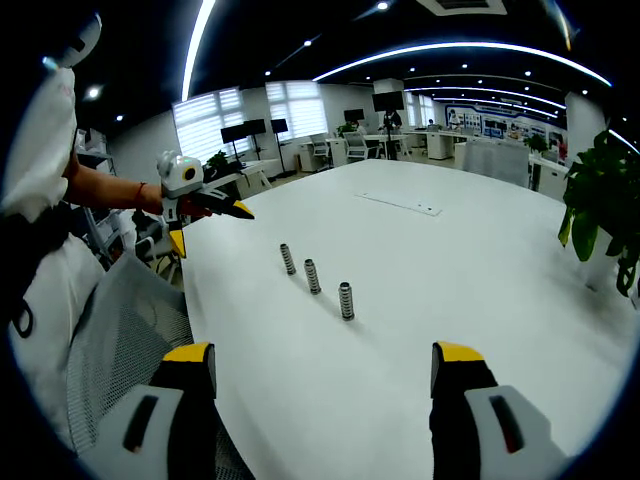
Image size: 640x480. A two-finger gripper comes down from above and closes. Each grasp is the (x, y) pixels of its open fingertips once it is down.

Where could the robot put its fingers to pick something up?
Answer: [[297, 277], [328, 277]]

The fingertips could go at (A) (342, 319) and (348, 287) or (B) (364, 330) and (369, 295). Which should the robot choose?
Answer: A

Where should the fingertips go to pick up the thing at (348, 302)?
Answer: [[326, 306], [367, 299]]

